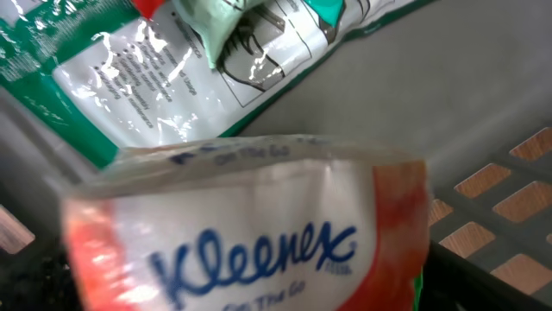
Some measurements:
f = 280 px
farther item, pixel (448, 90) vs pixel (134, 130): Pixel (448, 90).
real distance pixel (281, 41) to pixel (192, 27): 0.04 m.
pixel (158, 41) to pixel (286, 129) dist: 0.07 m.
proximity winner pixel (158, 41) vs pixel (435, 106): Pixel (158, 41).
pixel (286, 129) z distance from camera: 0.15 m.
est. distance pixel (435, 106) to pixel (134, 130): 0.16 m.
